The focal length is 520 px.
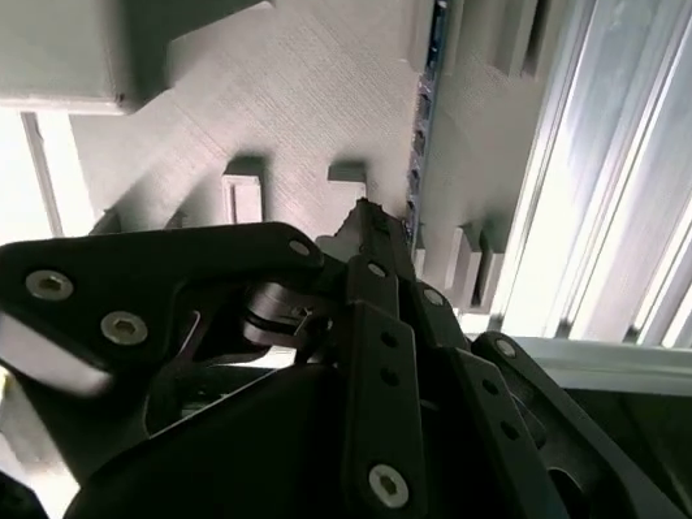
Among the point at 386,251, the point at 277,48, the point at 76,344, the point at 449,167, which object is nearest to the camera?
the point at 76,344

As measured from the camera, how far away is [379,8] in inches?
8.03

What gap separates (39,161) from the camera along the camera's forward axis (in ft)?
0.808

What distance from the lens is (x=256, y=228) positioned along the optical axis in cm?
11.5

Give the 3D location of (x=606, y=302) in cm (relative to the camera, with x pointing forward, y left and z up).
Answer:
(28.1, -14.2, -2.3)

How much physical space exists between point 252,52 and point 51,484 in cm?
18.4

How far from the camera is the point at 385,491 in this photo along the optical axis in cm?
6.5

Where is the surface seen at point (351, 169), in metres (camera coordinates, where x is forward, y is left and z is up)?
(0.237, -0.003, 0.041)

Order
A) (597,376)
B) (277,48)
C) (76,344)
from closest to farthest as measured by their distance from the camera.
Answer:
(76,344) → (277,48) → (597,376)

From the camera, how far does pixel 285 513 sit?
0.064 metres

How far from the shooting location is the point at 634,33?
0.213 metres

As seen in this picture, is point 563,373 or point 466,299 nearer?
point 466,299

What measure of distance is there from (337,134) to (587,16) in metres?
0.112

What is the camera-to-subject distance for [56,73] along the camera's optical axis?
85 millimetres

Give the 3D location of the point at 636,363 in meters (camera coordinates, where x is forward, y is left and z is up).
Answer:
(0.304, -0.172, -0.062)

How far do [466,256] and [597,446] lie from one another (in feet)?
0.482

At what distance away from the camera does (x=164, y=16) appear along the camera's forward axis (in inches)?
3.76

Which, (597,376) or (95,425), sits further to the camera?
(597,376)

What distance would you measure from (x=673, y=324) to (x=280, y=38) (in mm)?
257

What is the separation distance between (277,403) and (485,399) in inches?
1.49

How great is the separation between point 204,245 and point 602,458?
0.286 ft

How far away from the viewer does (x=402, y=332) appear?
0.102m

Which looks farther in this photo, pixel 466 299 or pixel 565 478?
pixel 466 299
